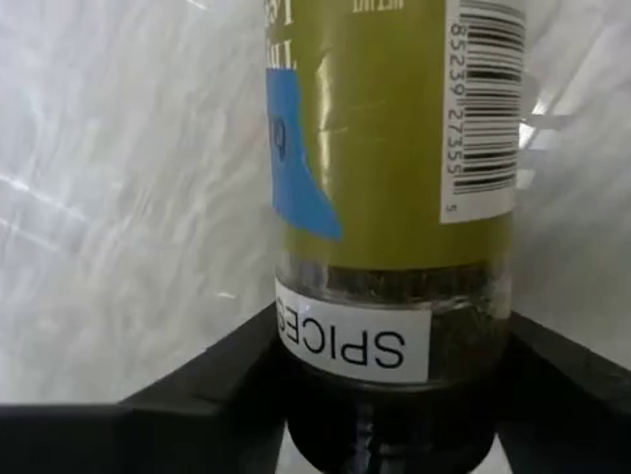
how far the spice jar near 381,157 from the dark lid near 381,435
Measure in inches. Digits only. 1.7
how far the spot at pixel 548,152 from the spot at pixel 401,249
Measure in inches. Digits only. 2.2
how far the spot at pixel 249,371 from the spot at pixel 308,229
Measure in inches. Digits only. 1.0
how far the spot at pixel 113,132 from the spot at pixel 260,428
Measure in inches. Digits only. 3.3
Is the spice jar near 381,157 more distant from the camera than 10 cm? Nope.
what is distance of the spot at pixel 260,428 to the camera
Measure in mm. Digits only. 72
